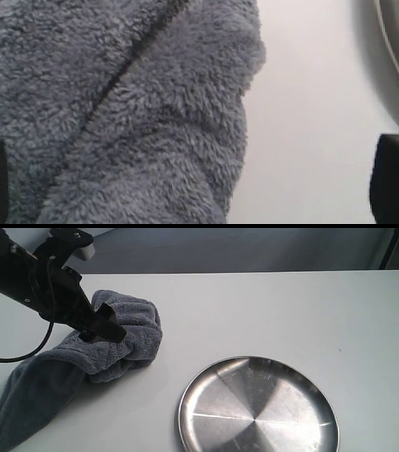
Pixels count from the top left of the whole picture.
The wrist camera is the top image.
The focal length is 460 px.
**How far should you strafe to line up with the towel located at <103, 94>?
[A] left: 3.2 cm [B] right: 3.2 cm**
A

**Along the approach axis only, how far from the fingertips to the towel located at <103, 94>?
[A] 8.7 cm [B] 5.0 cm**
B

